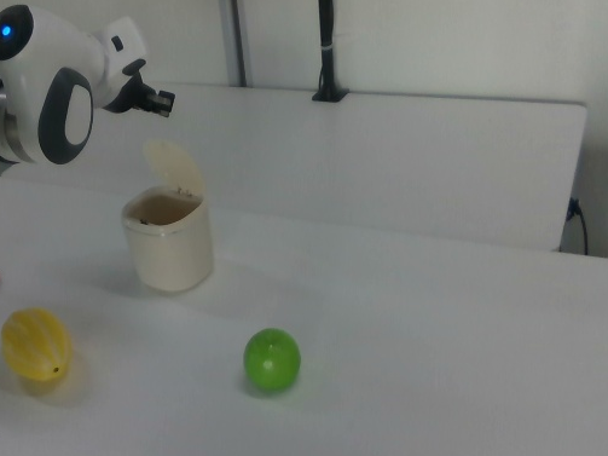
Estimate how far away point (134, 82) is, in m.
1.010
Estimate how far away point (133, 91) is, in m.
1.012
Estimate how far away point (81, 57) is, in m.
0.891
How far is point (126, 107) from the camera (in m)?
1.024
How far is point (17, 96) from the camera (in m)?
0.847
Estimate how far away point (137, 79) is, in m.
1.015
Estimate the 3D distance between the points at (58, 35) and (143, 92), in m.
0.195
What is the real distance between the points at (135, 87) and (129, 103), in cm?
2.4
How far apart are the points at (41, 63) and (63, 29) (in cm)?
5.5
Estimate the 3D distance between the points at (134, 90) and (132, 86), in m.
0.009
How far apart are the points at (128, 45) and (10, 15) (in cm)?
15.9
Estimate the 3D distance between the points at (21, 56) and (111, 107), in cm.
20.2
